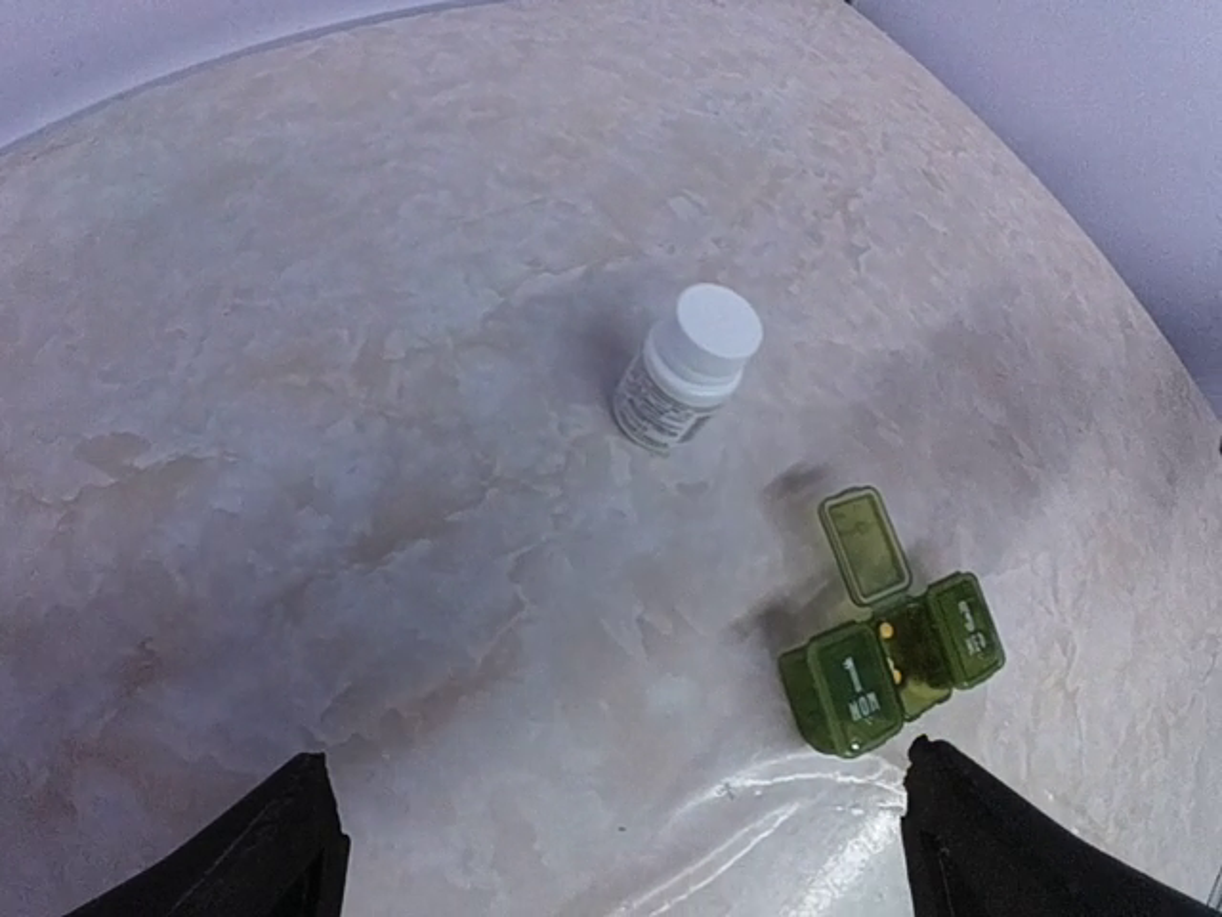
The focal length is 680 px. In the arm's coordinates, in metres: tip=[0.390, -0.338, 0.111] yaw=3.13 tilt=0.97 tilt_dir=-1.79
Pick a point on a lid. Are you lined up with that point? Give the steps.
Lid: at (871, 562)
Where the gripper would land if lowered straight down: (520, 790)
Error right in the image ≈ 0.117 m
Error up in the image ≈ 0.071 m
Image right, in the arm's axes = (cos(yaw), sin(yaw)) = (cos(3.13), sin(3.13)) = (-1.000, 0.012)
Image up, in the arm's axes = (-sin(yaw), cos(yaw)) = (-0.012, -1.000)
Move = error right × image right + error up × image up = 0.117 × (-1.000, 0.012) + 0.071 × (-0.012, -1.000) = (-0.118, -0.070) m
Target = tip + move = (0.390, -0.338) + (-0.118, -0.070) = (0.272, -0.408) m
Distance to move = √((-0.118)² + (-0.070)²) = 0.137 m
Lined up (within 0.02 m)? 0.137 ≥ 0.02, so no
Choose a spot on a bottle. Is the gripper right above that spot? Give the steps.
Bottle: at (684, 371)
Where the gripper would land if lowered straight down: (520, 790)
Error right in the image ≈ 0.039 m
Error up in the image ≈ 0.118 m
Image right, in the arm's axes = (cos(yaw), sin(yaw)) = (cos(3.13), sin(3.13)) = (-1.000, 0.012)
Image up, in the arm's axes = (-sin(yaw), cos(yaw)) = (-0.012, -1.000)
Move = error right × image right + error up × image up = 0.039 × (-1.000, 0.012) + 0.118 × (-0.012, -1.000) = (-0.040, -0.118) m
Target = tip + move = (0.390, -0.338) + (-0.040, -0.118) = (0.350, -0.456) m
Distance to move = √((-0.040)² + (-0.118)²) = 0.125 m
Lined up (within 0.02 m)? 0.125 ≥ 0.02, so no
